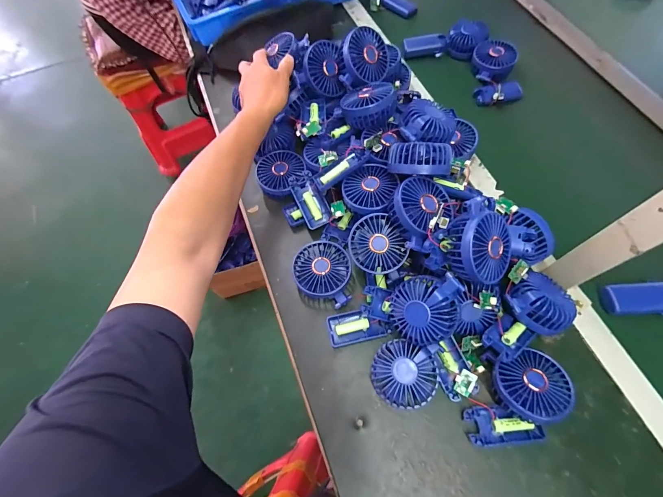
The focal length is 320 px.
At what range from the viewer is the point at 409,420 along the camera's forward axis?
0.420 metres

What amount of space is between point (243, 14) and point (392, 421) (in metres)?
0.843

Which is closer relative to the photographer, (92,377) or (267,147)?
(92,377)

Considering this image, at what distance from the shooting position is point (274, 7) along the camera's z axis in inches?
28.55

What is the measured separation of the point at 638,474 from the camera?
0.390 m

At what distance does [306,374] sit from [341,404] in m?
0.062

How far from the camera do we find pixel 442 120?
1.619 ft

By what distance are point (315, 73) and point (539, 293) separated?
48.1cm

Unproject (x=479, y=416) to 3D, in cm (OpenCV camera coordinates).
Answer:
(19.2, 21.8, 41.6)

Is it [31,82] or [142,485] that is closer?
[142,485]

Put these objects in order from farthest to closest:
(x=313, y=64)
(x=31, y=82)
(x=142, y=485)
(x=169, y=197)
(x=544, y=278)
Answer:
(x=31, y=82)
(x=313, y=64)
(x=544, y=278)
(x=169, y=197)
(x=142, y=485)

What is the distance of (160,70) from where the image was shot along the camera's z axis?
1193mm

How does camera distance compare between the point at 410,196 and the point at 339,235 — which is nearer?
the point at 410,196

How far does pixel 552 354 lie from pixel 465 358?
131 mm

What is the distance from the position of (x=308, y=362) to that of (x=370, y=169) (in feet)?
0.997

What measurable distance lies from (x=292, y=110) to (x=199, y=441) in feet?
3.322

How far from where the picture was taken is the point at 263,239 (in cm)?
56.8

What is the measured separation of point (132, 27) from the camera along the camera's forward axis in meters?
1.001

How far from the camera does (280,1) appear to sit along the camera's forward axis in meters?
0.732

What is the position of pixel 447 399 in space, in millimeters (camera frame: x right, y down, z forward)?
(154, 201, 425)

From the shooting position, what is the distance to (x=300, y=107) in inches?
23.14

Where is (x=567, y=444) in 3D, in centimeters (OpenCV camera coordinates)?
(30.0, 24.9, 40.7)

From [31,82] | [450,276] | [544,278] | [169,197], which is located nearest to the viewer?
[169,197]
